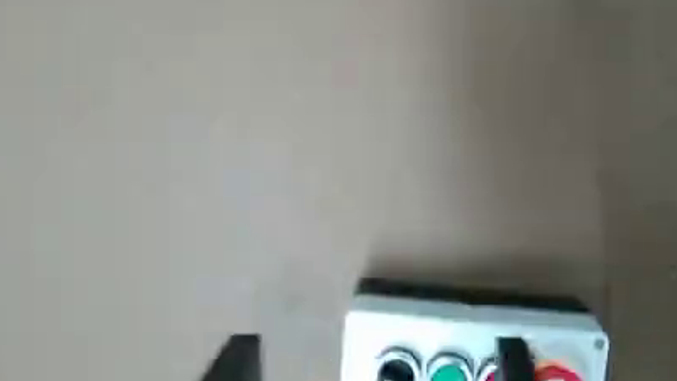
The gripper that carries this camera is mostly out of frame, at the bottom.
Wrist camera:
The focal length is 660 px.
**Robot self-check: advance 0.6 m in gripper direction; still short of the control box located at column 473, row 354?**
No.

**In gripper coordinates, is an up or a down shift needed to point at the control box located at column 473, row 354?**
Shift down.

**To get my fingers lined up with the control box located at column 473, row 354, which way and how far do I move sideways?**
4.1 cm to the right, more or less.

